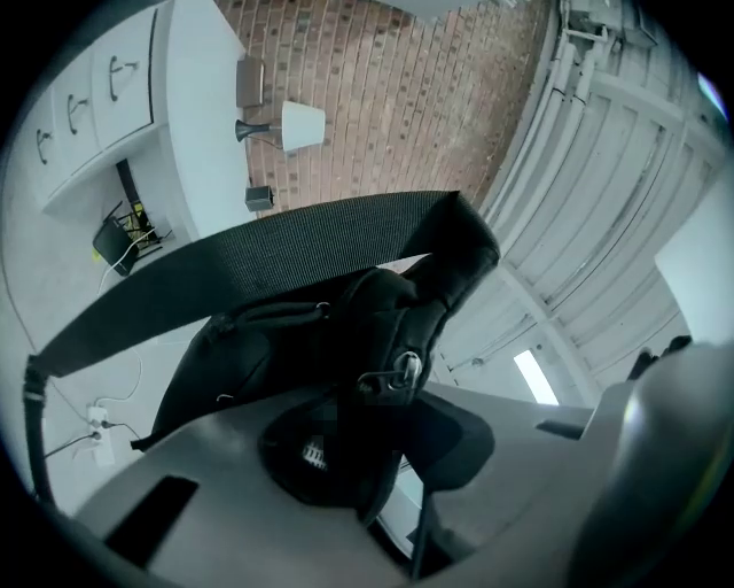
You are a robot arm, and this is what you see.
Work out how far the spot at pixel [348, 161] is from the spot at pixel [414, 400].
a. 108.4 cm
b. 156.8 cm
c. 226.9 cm
a
Distance of the spot at pixel [348, 161] from the lens?
a. 144.8 cm
b. 82.2 cm
c. 255.3 cm
d. 450.1 cm
b
Is it the spot at pixel [482, 183] or the spot at pixel [224, 225] that's farther from the camera?
a. the spot at pixel [224, 225]
b. the spot at pixel [482, 183]
b
What's the depth to the spot at pixel [414, 400]?
a. 51.7 cm
b. 7.4 cm
c. 27.0 cm
d. 14.1 cm
b
At what distance from the camera does the spot at pixel [423, 168] appear?
a. 96.8 cm
b. 286.2 cm
c. 492.1 cm
d. 166.4 cm
a
How far is the spot at pixel [453, 354] from the spot at pixel [502, 224]?
a. 111.6 cm
b. 379.0 cm
c. 205.6 cm
c
Which is closer to where the photo was taken from, the spot at pixel [502, 224] or the spot at pixel [453, 354]?
a. the spot at pixel [453, 354]
b. the spot at pixel [502, 224]
b
